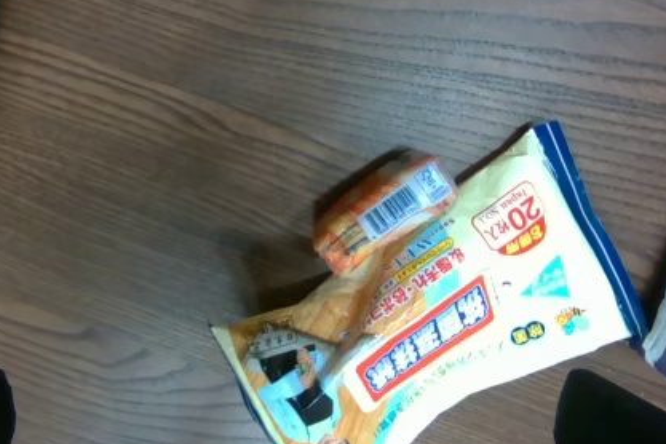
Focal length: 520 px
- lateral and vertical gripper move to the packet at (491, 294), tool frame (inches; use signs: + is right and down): +4.6, +3.6
